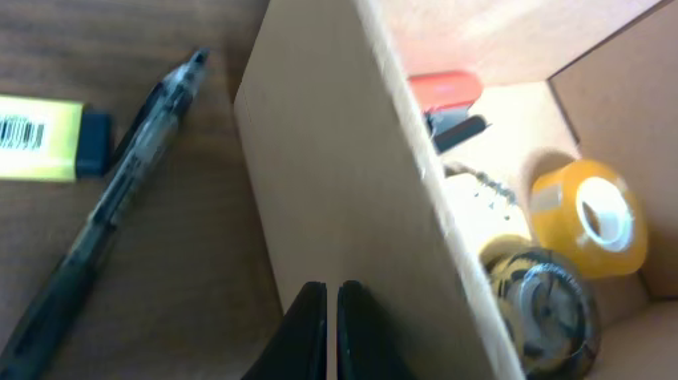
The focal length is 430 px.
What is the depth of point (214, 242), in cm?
15.1
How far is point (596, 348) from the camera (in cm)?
15.6
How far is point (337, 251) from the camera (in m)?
0.103
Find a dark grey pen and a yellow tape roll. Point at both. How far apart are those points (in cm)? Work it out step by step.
Dark grey pen: pixel (44, 323), depth ~ 11.7 cm
Yellow tape roll: pixel (588, 223), depth ~ 19.6 cm
Gap across the image ~ 19.7 cm
Depth gap = 19.6 - 11.7 = 7.9 cm
Total distance = sqrt(gap across the image**2 + depth gap**2) = sqrt(19.7**2 + 7.9**2) = 21.2 cm
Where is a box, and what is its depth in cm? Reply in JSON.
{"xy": [588, 5], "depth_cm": 17.7}
